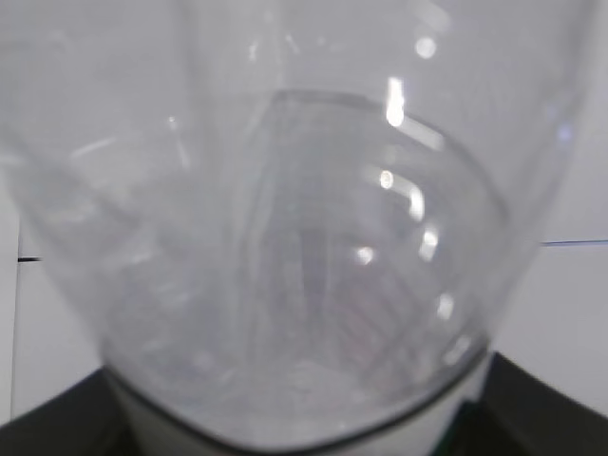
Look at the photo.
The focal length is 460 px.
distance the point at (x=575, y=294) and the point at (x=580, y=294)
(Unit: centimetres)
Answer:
approximately 0.3 cm
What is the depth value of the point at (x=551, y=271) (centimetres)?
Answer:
approximately 26.7 cm
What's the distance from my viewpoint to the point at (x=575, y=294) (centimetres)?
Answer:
approximately 26.0 cm
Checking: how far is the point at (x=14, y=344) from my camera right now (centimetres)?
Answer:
approximately 24.1 cm
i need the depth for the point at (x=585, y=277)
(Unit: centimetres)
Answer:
approximately 26.4 cm
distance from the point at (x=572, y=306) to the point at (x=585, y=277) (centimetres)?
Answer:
approximately 2.0 cm
